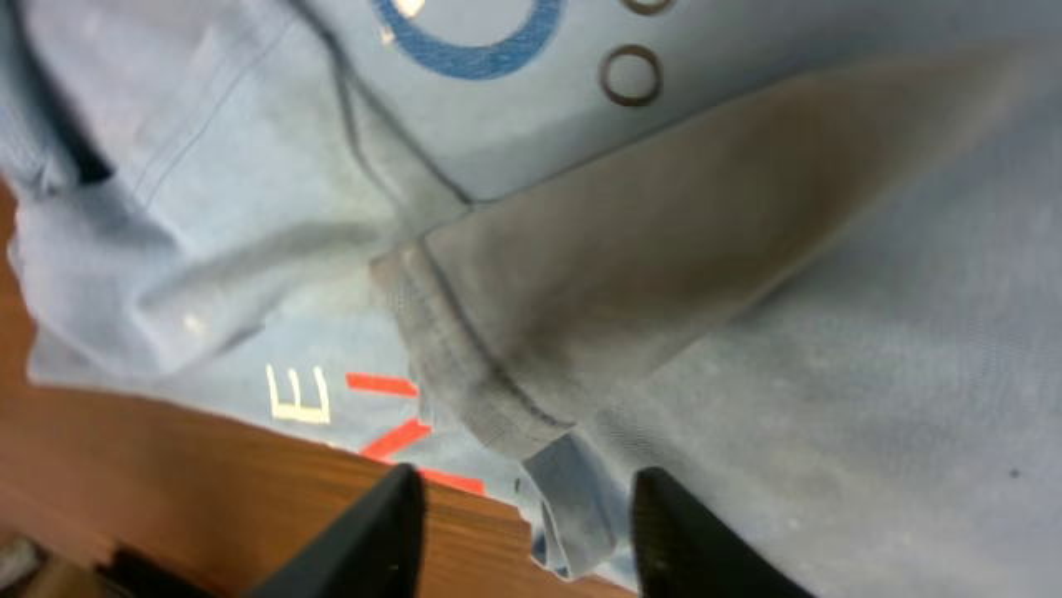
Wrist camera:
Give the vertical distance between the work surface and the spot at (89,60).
approximately 2.0 cm
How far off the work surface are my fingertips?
approximately 7.2 cm
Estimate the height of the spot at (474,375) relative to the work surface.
approximately 5.7 cm
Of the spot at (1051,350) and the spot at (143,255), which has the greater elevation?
the spot at (143,255)
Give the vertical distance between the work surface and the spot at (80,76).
approximately 2.2 cm
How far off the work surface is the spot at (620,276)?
approximately 4.0 cm
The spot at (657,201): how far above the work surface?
approximately 2.8 cm
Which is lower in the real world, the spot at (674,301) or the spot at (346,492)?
the spot at (346,492)
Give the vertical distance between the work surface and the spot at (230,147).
approximately 1.8 cm
